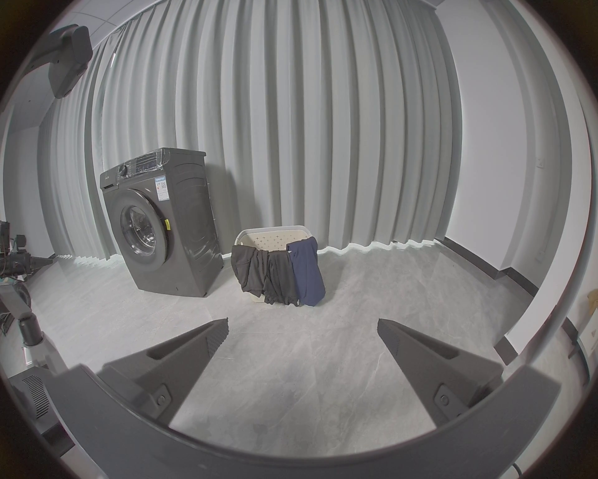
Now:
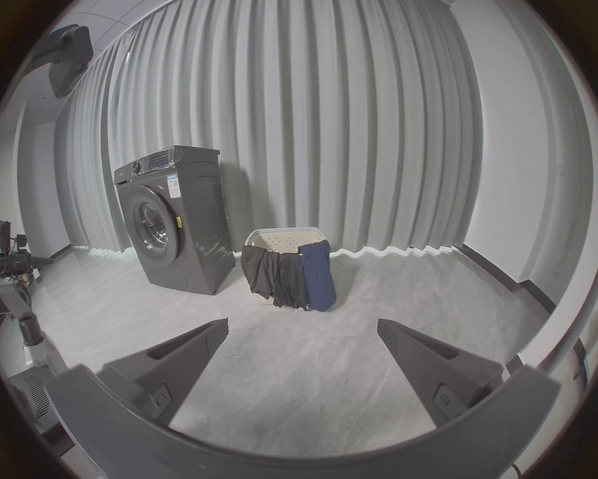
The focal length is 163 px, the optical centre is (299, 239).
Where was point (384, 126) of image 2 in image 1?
[365, 127]
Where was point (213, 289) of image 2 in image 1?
[203, 291]
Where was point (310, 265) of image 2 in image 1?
[299, 261]
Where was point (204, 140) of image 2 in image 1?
[189, 142]
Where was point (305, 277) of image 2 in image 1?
[294, 273]
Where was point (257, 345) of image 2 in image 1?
[251, 343]
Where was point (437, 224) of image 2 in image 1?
[418, 218]
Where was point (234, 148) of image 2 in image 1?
[219, 150]
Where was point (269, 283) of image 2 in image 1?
[260, 281]
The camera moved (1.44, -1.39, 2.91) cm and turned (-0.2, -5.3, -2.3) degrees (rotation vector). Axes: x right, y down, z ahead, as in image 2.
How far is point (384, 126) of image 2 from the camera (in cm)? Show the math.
Same point in image 1: (365, 127)
Lens distortion: too large to triangulate
Depth ≈ 94.5 cm
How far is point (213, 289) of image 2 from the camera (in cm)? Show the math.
Same point in image 1: (203, 291)
Lens distortion: too large to triangulate
Depth ≈ 90.7 cm
